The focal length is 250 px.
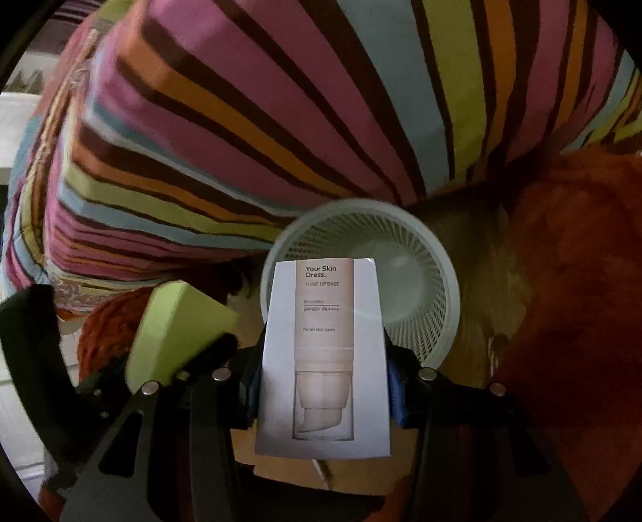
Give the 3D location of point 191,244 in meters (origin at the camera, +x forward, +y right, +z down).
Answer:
(0.283, -0.171, -0.026)

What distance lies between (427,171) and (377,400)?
0.224 m

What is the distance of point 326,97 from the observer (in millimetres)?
118

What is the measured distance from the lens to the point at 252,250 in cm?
39.3

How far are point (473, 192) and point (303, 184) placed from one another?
38.1 cm

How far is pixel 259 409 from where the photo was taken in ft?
0.247

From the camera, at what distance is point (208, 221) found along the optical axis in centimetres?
24.0

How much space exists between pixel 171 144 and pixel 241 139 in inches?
1.89

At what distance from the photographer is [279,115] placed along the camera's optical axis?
4.95 inches

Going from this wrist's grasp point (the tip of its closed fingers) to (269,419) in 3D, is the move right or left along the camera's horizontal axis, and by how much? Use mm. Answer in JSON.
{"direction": "left", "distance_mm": 20}

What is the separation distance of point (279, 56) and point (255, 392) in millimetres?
146

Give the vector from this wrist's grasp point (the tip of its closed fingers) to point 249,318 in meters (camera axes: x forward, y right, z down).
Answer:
(0.496, -0.203, 0.108)

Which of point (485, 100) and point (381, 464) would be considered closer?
point (485, 100)

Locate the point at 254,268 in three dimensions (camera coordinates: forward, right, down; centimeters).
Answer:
(61.0, -17.9, 0.9)

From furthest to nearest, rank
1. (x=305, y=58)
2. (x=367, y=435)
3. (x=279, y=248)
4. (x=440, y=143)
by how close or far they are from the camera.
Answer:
(x=279, y=248) → (x=440, y=143) → (x=305, y=58) → (x=367, y=435)

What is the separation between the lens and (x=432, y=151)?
7.31 inches

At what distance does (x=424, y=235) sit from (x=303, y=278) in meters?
0.183

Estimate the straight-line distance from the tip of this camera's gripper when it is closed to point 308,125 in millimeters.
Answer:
126

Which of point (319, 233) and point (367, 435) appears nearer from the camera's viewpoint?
point (367, 435)

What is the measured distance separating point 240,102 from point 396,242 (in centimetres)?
38.5

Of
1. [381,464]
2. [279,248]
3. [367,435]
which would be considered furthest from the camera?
[381,464]

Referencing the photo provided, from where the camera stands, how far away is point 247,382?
0.076 m

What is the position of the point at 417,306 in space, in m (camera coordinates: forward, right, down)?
(0.443, 0.177, 0.080)

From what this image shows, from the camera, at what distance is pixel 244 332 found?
63.4cm

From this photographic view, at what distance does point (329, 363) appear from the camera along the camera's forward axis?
0.084 metres

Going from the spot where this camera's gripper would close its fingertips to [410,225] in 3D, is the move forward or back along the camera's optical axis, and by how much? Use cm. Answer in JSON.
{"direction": "forward", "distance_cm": 12.2}

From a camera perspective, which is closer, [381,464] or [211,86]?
[211,86]
